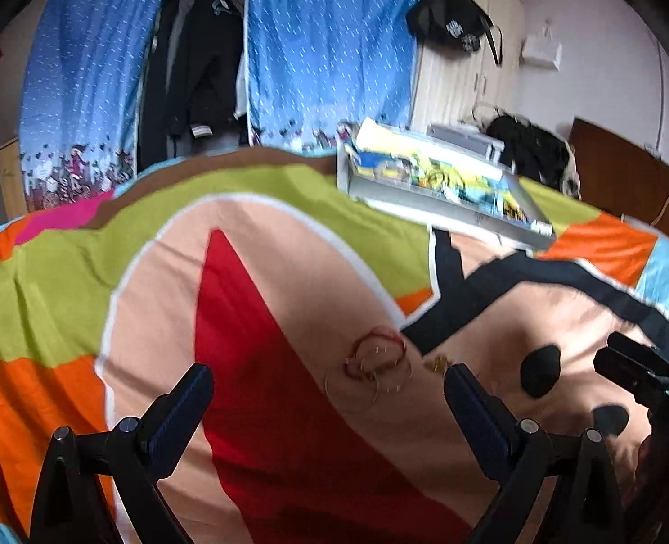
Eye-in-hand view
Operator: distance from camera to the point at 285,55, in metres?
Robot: roughly 0.742 metres
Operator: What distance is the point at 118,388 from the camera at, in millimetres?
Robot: roughly 141 millimetres
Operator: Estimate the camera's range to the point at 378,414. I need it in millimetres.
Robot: roughly 192 millimetres
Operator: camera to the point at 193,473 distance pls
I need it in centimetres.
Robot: roughly 12.2 centimetres
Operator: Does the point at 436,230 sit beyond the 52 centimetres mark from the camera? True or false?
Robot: false
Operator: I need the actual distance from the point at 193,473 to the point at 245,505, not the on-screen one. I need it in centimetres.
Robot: roughly 4.0 centimetres
